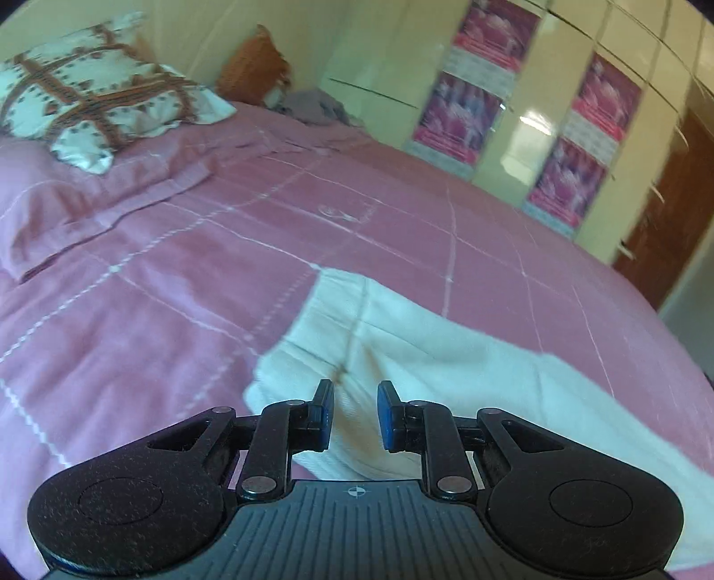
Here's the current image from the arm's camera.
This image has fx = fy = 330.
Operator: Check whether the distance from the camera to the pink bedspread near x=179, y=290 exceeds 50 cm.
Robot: no
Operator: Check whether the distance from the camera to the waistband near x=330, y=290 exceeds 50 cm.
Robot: no
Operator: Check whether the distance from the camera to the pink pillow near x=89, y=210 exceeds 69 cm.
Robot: no
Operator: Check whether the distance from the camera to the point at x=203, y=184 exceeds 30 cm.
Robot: yes
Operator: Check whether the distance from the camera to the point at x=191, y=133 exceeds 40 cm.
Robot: yes
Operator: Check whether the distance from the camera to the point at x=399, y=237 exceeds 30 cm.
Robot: yes
